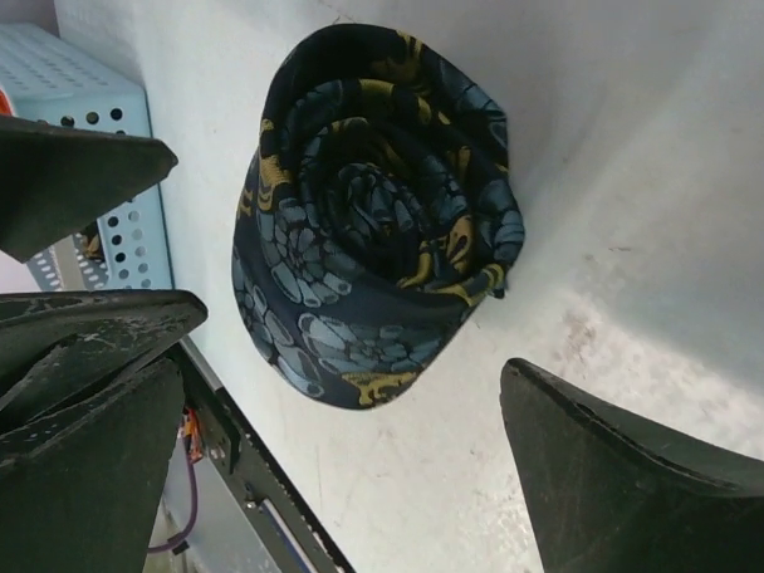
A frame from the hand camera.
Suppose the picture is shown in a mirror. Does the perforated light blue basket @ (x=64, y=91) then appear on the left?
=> No
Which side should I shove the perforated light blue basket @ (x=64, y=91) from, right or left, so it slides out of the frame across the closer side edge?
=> Right
